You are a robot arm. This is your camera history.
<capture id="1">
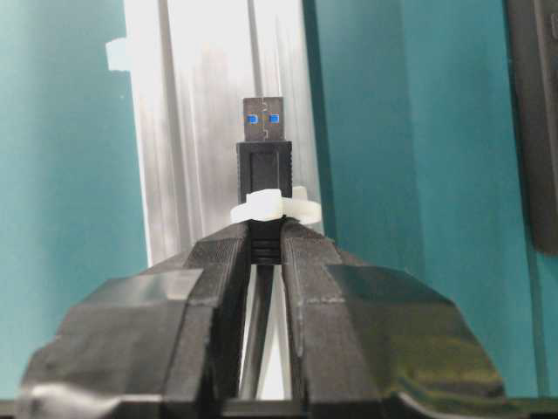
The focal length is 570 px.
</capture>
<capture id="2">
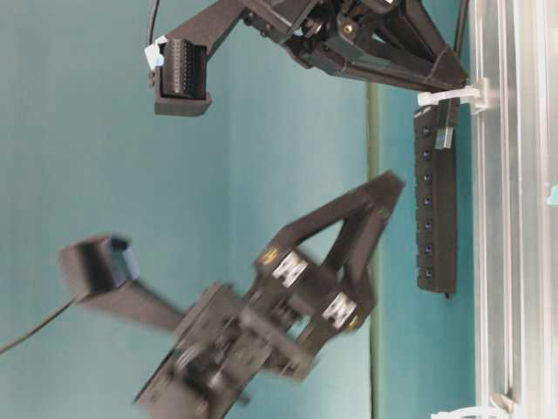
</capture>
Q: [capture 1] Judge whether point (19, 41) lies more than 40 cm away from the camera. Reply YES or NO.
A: NO
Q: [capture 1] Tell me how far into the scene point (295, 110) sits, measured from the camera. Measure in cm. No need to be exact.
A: 20 cm
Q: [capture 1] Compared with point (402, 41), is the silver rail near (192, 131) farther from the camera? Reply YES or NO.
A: NO
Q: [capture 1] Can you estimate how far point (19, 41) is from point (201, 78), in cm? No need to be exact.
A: 7 cm
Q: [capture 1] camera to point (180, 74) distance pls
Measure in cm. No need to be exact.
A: 20 cm
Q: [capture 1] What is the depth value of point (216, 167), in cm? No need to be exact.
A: 20 cm
